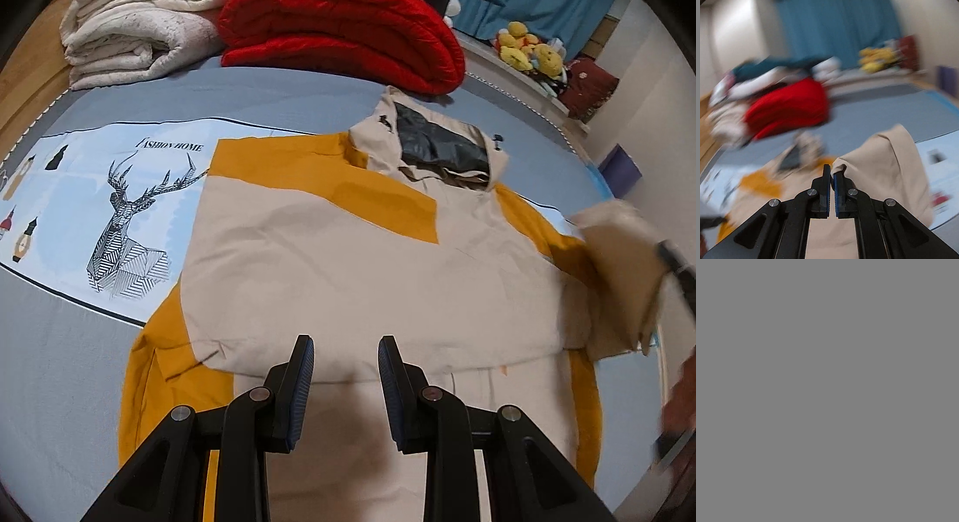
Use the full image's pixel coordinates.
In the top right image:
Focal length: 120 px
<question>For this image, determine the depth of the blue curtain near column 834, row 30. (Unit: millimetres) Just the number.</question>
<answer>1181</answer>
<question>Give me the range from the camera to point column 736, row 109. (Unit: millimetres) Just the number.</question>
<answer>692</answer>
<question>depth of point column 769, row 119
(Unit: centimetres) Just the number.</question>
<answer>66.0</answer>
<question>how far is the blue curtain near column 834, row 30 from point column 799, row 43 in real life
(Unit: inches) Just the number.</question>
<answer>19.1</answer>
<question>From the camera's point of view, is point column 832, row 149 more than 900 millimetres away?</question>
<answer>No.</answer>
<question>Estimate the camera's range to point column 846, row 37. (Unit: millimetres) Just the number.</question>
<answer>1240</answer>
